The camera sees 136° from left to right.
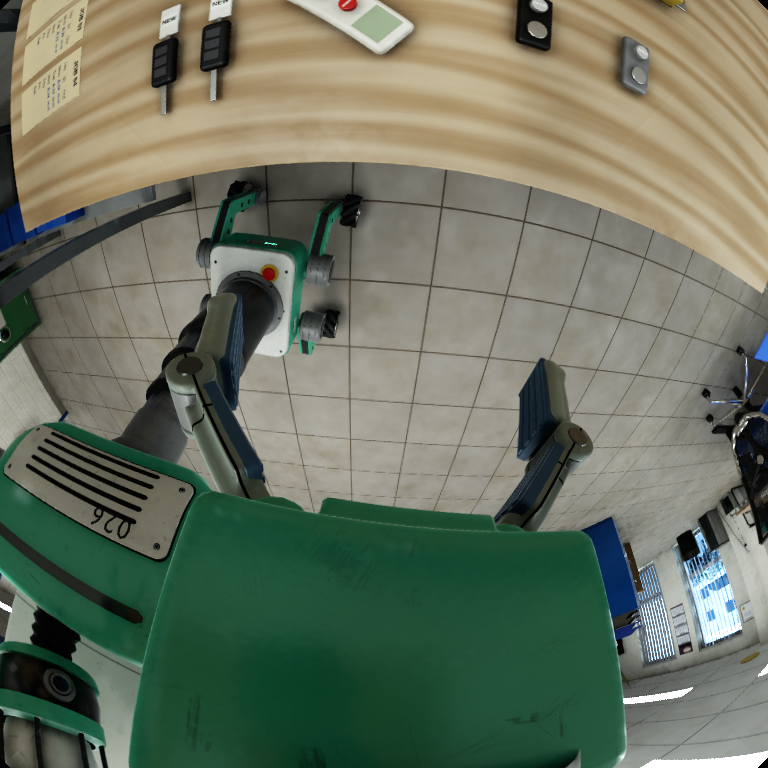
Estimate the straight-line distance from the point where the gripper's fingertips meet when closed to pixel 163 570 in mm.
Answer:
305

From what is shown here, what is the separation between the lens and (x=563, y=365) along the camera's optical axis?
135.3cm

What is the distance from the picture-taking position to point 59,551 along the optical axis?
17.9 centimetres

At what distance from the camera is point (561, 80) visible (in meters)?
0.195

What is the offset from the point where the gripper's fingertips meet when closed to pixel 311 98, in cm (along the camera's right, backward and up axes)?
(-7.8, -10.7, 27.7)

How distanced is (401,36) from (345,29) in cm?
5.4

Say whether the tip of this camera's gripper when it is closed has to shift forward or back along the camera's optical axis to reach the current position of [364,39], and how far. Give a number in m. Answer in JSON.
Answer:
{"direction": "forward", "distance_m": 0.053}

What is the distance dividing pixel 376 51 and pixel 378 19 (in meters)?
0.038

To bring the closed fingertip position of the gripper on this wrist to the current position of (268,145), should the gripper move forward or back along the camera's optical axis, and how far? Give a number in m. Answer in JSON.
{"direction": "forward", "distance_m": 0.139}

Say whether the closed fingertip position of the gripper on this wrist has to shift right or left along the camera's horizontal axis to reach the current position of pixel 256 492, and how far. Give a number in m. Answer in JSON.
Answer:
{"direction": "left", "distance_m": 0.031}

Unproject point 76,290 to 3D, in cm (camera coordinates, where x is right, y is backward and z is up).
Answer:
(-165.4, -112.2, 50.3)

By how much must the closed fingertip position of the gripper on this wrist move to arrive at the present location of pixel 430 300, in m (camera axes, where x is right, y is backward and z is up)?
(0.173, -1.063, 0.302)

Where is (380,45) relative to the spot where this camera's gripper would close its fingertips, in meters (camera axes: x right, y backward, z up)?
(-0.007, -0.057, 0.304)

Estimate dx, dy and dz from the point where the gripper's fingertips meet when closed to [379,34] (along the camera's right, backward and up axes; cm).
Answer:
(-0.8, -4.8, 31.4)

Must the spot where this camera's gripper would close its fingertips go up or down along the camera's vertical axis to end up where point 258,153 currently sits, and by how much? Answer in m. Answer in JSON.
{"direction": "up", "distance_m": 0.236}

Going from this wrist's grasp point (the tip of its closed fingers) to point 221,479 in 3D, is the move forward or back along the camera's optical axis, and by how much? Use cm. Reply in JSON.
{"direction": "back", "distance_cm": 6.3}

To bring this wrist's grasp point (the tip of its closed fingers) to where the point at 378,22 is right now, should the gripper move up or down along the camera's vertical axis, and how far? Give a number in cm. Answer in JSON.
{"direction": "up", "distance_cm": 32.5}

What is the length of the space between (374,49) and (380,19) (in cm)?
3.6

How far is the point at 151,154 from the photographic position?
0.251 metres

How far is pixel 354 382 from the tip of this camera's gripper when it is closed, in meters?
1.349
